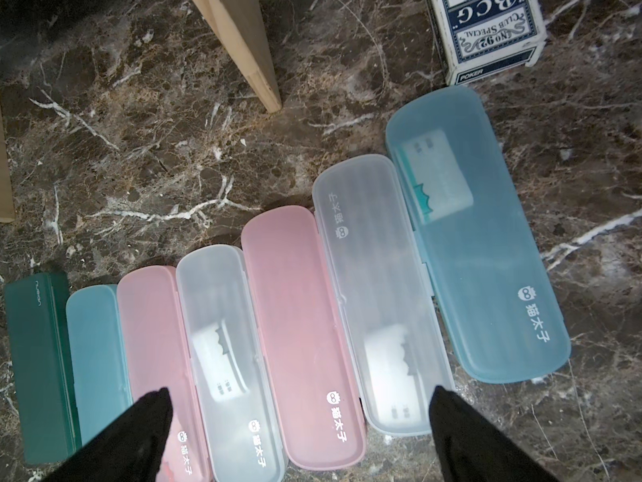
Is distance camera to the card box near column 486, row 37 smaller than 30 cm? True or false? true
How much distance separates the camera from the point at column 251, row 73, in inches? Somewhere near 8.4 in.
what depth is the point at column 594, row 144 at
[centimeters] About 22.9 cm.
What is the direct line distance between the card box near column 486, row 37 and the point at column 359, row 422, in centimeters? Somewhere around 30.7 cm.
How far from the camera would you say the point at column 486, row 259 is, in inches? Around 8.7 in.
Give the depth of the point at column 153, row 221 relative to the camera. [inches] Roughly 11.5 in.
